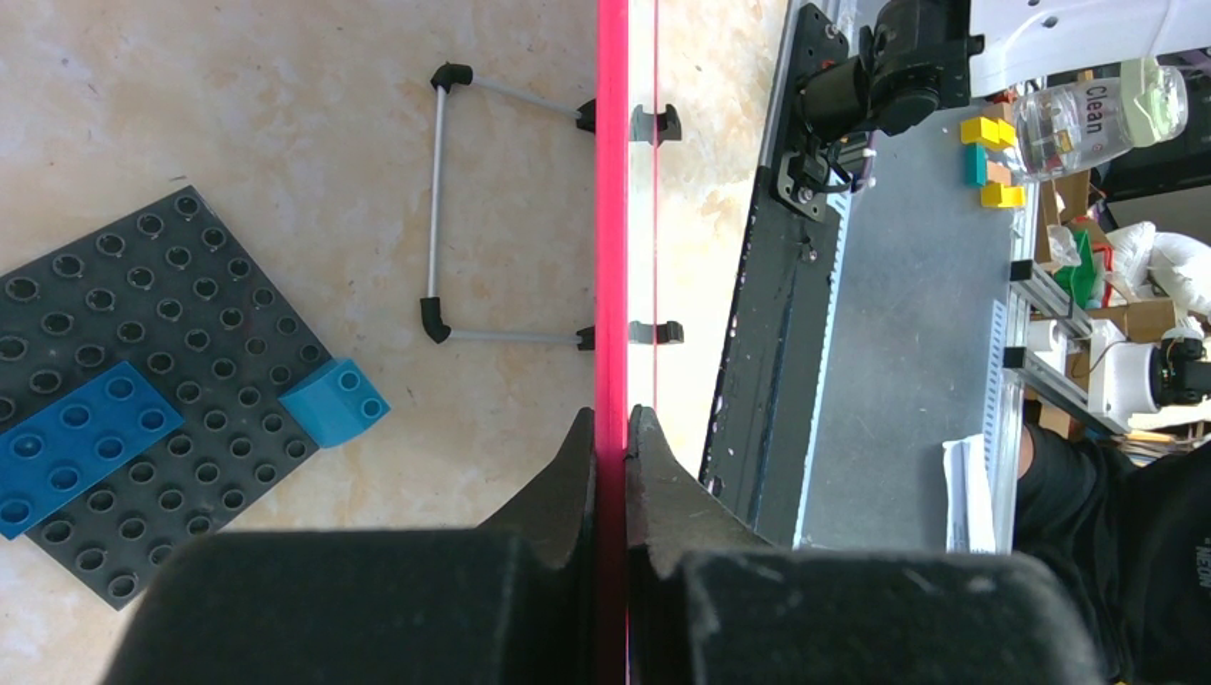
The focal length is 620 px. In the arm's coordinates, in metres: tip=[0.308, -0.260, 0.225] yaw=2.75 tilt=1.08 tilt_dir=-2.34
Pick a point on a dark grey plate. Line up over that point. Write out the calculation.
Dark grey plate: at (177, 340)
Where the gripper would land: (382, 408)
Error right in the picture ≈ -0.091 m
Error up in the picture ≈ 0.029 m
Picture right, in the arm's axes = (cos(yaw), sin(yaw)) = (cos(2.75), sin(2.75)) = (-0.924, 0.382)
Picture up, in the arm's axes = (-sin(yaw), cos(yaw)) = (-0.382, -0.924)
Move = error right × picture right + error up × picture up = -0.091 × (-0.924, 0.382) + 0.029 × (-0.382, -0.924) = (0.073, -0.062) m
Goal = tip + move = (0.308, -0.260) + (0.073, -0.062) = (0.381, -0.322) m
Length of the move = √(0.073² + (-0.062)²) = 0.096 m
Already lined up (within 0.02 m)? 0.096 ≥ 0.02, so no
